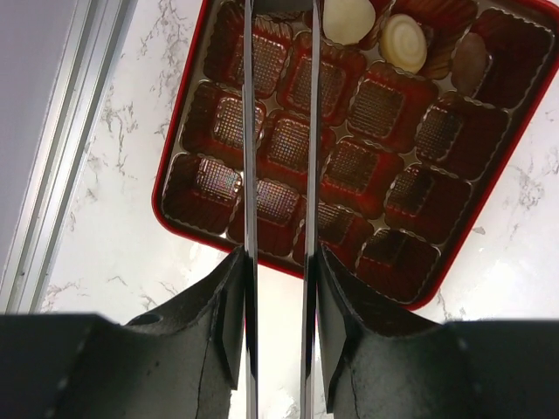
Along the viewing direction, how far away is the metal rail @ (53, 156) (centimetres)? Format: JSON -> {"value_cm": 25.8}
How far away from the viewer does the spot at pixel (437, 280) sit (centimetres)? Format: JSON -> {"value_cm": 20.4}
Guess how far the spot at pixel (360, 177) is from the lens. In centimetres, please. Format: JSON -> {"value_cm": 24.2}
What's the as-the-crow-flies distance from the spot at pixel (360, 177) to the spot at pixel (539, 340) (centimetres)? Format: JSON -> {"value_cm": 21.4}
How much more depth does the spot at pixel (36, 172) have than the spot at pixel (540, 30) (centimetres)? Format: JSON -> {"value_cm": 9.0}
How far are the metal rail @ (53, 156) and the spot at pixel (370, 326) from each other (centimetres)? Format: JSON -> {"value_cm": 27.9}
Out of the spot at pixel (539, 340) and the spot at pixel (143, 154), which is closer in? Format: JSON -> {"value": "spot at pixel (539, 340)"}
